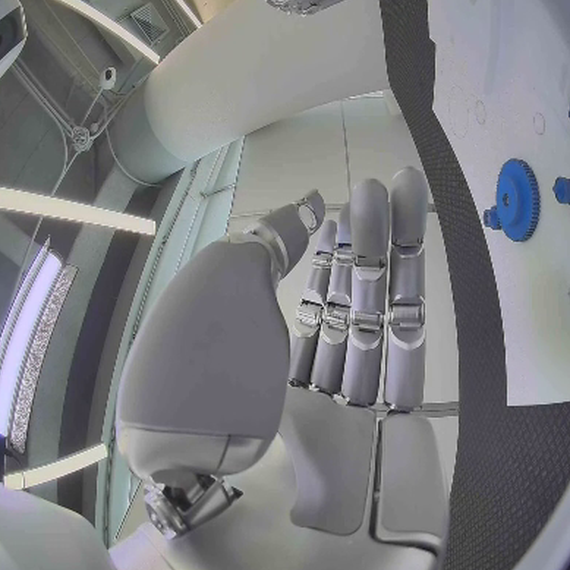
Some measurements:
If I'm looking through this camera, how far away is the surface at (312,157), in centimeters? That's 133.5 cm.
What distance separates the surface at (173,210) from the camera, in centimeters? It's roughly 160.1 cm from the lens.
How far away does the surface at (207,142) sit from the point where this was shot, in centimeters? Depth: 123.8 cm.
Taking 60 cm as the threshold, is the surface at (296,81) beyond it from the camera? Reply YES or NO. YES.
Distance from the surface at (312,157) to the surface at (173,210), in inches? About 50.3 in, straight-line.
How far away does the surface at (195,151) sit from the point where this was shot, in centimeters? The surface at (195,151) sits about 130.5 cm away.
